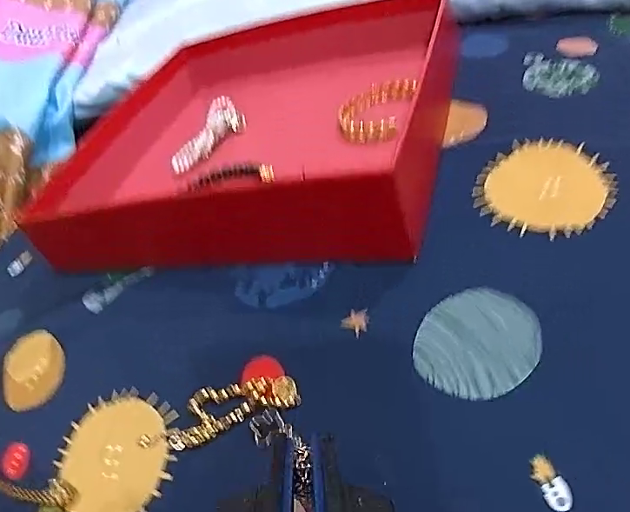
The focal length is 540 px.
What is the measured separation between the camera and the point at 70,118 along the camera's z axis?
1.687 feet

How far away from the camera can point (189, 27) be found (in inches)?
20.68

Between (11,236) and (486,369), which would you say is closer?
(486,369)

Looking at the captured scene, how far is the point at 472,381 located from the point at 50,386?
0.212 metres

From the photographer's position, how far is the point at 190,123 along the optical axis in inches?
16.81

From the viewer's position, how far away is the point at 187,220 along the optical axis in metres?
0.253

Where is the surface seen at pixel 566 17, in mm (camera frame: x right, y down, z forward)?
(204, -201, 378)

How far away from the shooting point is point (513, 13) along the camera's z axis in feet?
1.283

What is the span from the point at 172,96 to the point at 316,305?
11.43 inches

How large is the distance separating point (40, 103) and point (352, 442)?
0.473m

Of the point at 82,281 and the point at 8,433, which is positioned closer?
the point at 8,433

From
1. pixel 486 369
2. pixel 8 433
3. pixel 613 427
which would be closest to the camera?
pixel 613 427

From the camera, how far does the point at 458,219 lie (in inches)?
9.69

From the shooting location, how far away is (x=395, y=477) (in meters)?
0.168

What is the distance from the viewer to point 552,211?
23.1cm

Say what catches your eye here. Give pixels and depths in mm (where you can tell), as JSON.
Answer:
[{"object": "chain", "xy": [243, 408]}, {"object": "tray", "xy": [230, 230], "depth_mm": 250}]

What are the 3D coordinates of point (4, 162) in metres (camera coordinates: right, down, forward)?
(-0.297, -0.098, 0.455)

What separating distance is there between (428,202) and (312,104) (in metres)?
0.154
